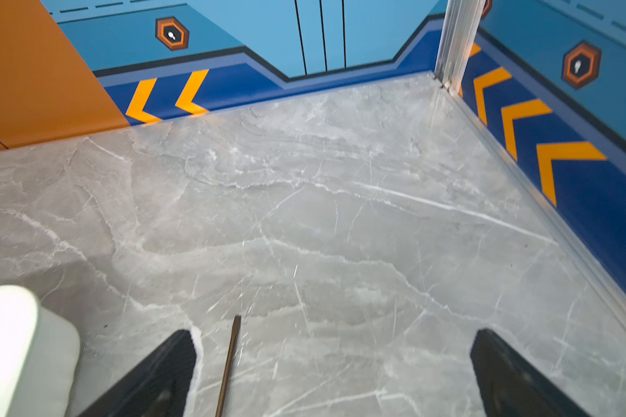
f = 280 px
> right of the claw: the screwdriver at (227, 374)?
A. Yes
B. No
B.
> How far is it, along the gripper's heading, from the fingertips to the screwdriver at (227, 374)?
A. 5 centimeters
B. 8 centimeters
B.
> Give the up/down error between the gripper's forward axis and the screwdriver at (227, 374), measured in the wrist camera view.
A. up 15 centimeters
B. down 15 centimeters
B.
